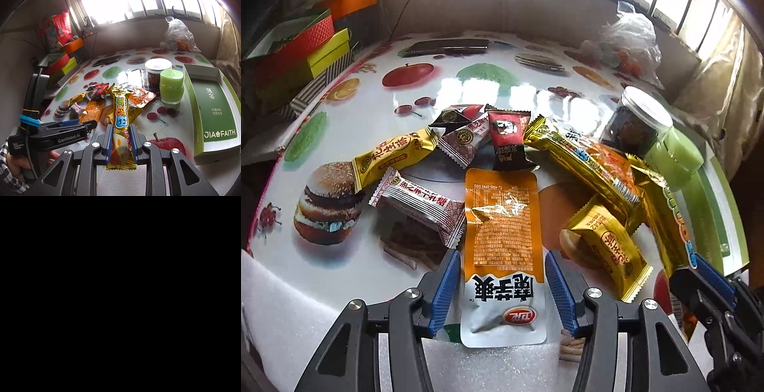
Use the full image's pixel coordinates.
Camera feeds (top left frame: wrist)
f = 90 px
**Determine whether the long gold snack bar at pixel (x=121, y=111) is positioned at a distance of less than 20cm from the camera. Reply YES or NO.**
YES

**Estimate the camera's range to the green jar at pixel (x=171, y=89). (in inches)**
6.0in

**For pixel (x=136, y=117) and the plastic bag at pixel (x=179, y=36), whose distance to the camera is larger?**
The plastic bag at pixel (x=179, y=36)

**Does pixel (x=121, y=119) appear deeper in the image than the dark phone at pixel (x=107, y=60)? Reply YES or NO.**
NO

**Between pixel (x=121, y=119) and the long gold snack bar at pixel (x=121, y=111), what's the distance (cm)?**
1.2cm

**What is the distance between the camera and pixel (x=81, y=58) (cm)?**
66.4cm

